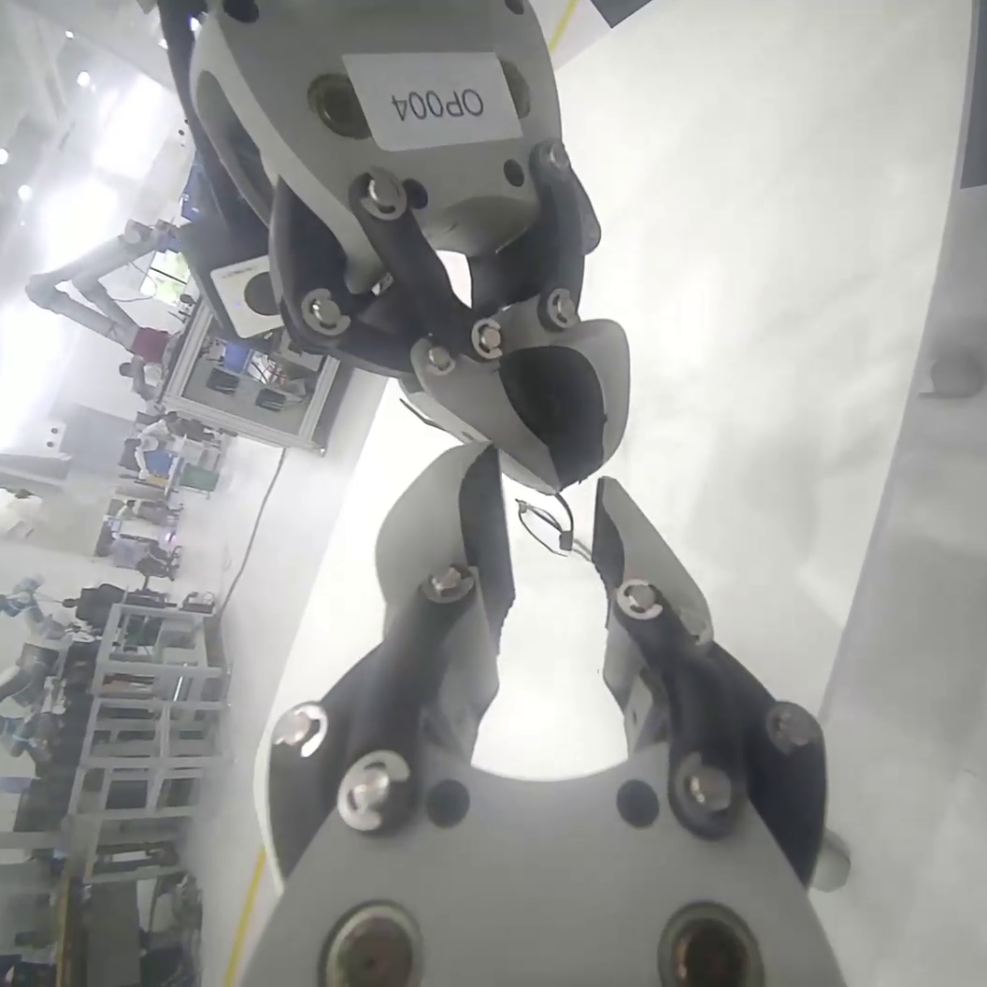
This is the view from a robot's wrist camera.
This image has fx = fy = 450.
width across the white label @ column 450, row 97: 1.9 centimetres
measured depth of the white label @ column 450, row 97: 9.0 centimetres
